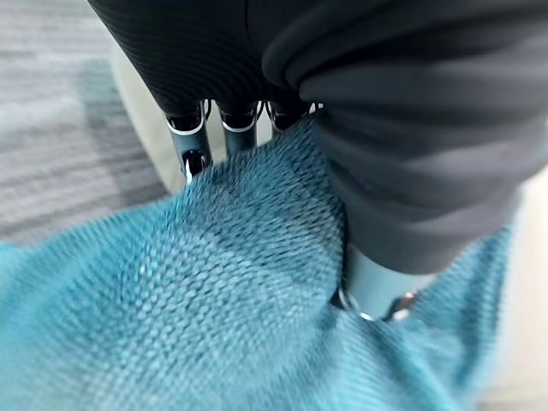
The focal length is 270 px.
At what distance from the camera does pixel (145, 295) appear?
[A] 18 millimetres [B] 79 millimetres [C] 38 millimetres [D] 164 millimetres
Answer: B
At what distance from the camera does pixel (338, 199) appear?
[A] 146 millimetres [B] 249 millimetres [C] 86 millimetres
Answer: C
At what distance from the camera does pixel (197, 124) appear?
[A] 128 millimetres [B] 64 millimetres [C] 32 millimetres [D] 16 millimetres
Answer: A
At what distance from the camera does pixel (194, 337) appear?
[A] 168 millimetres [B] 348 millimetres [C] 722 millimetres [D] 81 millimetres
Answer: D
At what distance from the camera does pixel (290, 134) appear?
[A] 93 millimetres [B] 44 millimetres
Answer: A
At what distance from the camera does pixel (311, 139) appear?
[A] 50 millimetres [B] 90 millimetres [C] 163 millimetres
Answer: B
